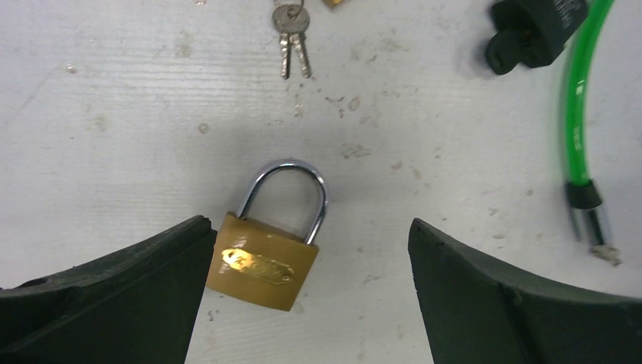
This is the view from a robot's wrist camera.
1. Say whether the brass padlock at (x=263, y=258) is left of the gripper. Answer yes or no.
Yes
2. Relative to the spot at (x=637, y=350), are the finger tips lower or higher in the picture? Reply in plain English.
The finger tips are higher in the picture.
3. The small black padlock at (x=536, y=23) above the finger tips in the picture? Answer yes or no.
Yes.
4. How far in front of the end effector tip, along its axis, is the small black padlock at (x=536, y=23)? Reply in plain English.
Projected onto the approach axis, the distance from the fingertips to the small black padlock at (x=536, y=23) comes to 13.4 centimeters.
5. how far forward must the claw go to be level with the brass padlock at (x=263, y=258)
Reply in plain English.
The approach depth from the fingertips to the brass padlock at (x=263, y=258) is about 1.8 centimeters.
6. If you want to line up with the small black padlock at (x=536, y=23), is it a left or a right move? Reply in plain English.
The lateral correction needed for the small black padlock at (x=536, y=23) is to the right.
